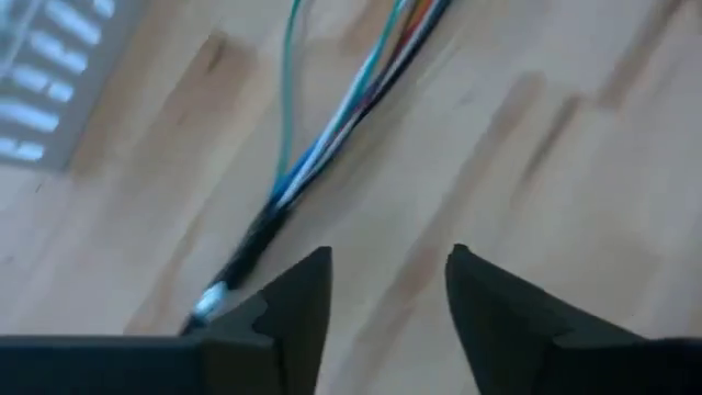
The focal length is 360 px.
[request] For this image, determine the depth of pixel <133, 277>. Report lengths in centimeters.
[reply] Roughly 15.9 cm.
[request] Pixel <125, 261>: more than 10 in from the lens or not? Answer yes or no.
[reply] No.
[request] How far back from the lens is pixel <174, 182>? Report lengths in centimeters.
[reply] Roughly 16.2 cm.
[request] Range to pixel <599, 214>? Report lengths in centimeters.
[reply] Roughly 15.4 cm.
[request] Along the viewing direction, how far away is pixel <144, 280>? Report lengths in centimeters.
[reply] Roughly 15.9 cm.
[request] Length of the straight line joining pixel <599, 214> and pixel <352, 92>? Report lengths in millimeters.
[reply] Roughly 122 mm.
